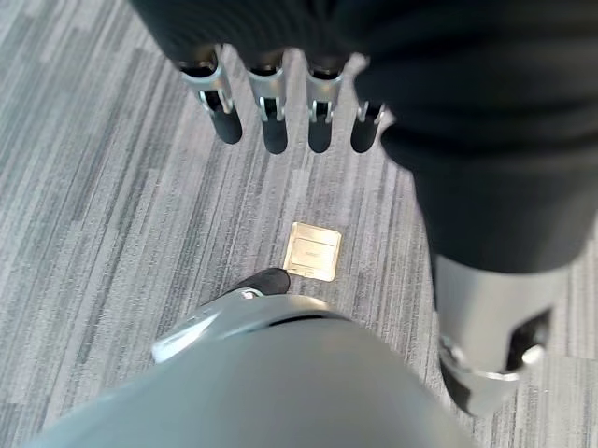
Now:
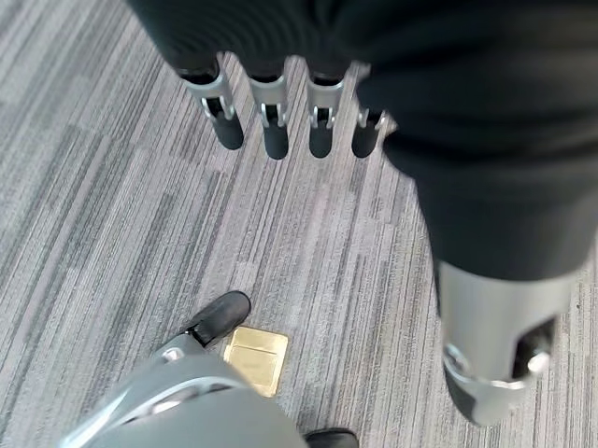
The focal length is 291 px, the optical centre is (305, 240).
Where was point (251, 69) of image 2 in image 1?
on the gripper
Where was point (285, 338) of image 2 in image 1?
[338, 234]
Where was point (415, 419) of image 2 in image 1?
hidden
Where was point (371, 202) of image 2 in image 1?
hidden
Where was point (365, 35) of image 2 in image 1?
on the gripper
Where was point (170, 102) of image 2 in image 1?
hidden
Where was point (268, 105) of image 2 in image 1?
on the gripper
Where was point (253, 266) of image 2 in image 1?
[306, 169]
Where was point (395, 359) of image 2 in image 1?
hidden
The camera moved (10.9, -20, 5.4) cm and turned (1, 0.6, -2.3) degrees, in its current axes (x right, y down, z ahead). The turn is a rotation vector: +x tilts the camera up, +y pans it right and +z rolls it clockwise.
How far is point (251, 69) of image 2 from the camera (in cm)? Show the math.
Same point in image 1: it moves with the camera, so can't triangulate
Estimated depth ≈ 12.8 cm
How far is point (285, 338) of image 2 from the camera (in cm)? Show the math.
Same point in image 1: (338, 234)
Lens distortion: small
With the camera's turn undone = (338, 234) rotated by (-1, -0.6, 2.3) degrees = (335, 240)
Disparity in y = 240 − 338 = -98 px
Pixels from centre = 240 − 240 = 0 px
Depth = (focal length × move down − pixels from centre × move ahead) ÷ disparity = (291 × (-20) − 0 × 5.4) ÷ (-98) = (-5820 − 0) ÷ (-98) = -5820 ÷ (-98) = 59.4 cm
